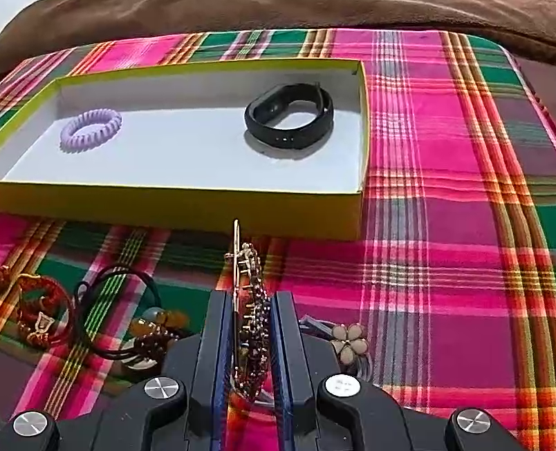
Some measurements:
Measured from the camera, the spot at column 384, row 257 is 21 centimeters away.
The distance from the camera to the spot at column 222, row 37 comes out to 43 centimeters.
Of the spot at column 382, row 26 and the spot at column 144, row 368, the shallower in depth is the spot at column 144, row 368.
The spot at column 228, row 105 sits 32 centimeters from the camera.
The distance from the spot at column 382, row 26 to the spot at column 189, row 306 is 63 centimeters.
